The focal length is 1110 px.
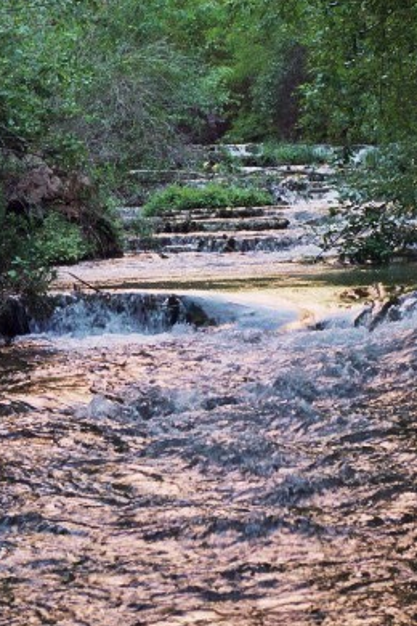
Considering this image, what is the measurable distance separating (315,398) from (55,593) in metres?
4.44

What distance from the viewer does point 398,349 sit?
11.5 meters

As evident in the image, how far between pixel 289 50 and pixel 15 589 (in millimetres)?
33510

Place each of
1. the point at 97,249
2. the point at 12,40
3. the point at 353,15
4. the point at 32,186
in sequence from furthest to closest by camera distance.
the point at 97,249 > the point at 32,186 > the point at 12,40 > the point at 353,15

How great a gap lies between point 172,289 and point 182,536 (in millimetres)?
8923

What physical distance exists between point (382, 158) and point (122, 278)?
17.7 feet

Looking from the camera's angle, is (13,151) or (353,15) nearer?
(353,15)

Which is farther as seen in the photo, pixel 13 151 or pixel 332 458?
pixel 13 151

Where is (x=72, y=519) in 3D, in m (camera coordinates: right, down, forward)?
(-0.76, 1.15, 6.45)

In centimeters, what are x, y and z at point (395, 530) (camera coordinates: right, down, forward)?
(99, 114, 601)

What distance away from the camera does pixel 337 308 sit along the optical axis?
1341 cm

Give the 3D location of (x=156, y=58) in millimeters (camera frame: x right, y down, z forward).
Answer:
(-1096, -5316, 22975)

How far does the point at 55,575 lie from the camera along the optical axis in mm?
5568

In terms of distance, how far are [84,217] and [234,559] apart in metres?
13.8

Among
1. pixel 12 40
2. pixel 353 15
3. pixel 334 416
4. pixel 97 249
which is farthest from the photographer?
pixel 97 249

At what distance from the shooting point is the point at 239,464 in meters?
7.45

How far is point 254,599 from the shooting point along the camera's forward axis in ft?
16.8

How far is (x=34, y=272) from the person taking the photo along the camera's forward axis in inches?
455

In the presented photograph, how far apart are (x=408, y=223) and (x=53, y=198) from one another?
6.32 metres

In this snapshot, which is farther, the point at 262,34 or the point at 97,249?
the point at 262,34

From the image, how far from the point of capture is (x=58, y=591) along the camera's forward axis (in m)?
5.35

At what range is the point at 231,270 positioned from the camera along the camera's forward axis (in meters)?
17.4

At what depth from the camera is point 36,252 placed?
11.4 m
